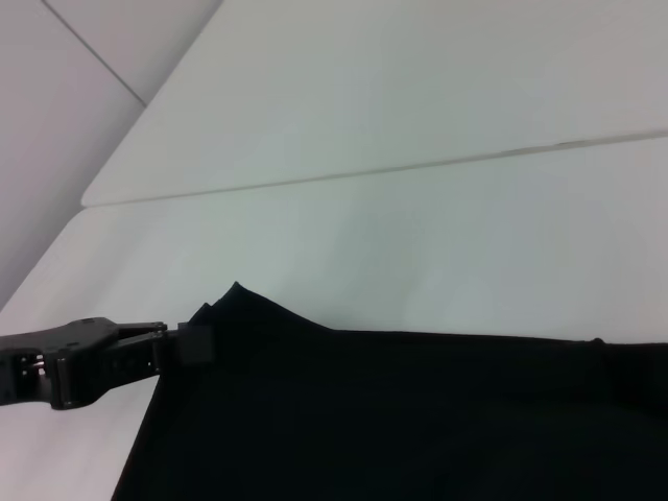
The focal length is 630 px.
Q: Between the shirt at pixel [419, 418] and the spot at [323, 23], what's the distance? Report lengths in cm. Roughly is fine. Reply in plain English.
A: The direct distance between the shirt at pixel [419, 418] and the spot at [323, 23] works out to 50 centimeters.
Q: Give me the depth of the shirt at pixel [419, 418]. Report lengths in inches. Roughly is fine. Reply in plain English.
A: The shirt at pixel [419, 418] appears at a camera distance of 11 inches.
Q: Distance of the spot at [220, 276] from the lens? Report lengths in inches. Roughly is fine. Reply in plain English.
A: In this image, the depth of the spot at [220, 276] is roughly 19 inches.
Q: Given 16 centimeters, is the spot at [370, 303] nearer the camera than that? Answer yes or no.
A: No
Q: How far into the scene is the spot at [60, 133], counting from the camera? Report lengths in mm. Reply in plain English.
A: In this image, the depth of the spot at [60, 133] is roughly 792 millimeters.
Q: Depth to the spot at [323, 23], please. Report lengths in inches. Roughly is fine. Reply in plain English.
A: The z-distance from the camera to the spot at [323, 23] is 26 inches.
